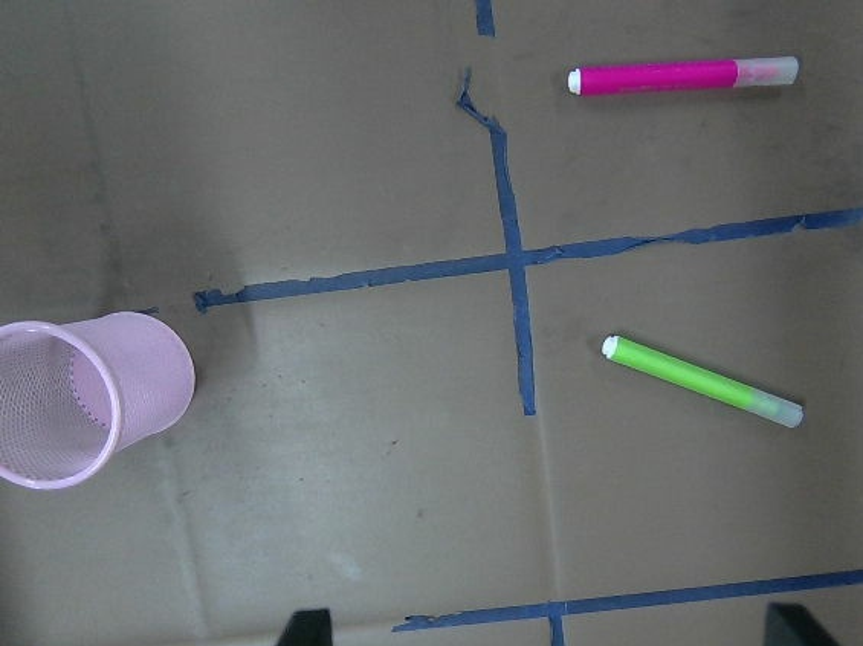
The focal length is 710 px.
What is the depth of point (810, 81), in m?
0.427
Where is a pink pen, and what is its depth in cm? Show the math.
Pixel: (727, 72)
Edges: (568, 82), (797, 69)
Apparent span = √((797 − 568)² + (82 − 69)²) = 229 px
Real span ≈ 13.5 cm
Distance from the camera = focal length × real span ÷ apparent span = 710 × 13.5 ÷ 229 = 41.9 cm
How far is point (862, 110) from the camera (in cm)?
42.9
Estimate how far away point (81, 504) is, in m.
0.481
